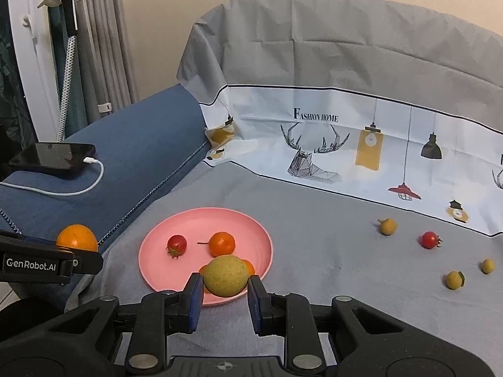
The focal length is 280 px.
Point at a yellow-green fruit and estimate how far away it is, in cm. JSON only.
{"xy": [225, 272], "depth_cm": 14.2}
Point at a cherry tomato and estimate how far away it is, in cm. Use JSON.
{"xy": [177, 244], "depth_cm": 41.8}
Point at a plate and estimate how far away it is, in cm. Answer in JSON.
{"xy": [163, 272], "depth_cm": 39.9}
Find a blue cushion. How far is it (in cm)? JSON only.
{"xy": [149, 143], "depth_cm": 50.8}
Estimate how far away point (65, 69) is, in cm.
65.1
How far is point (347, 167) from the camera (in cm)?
61.0
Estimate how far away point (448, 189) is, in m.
0.508
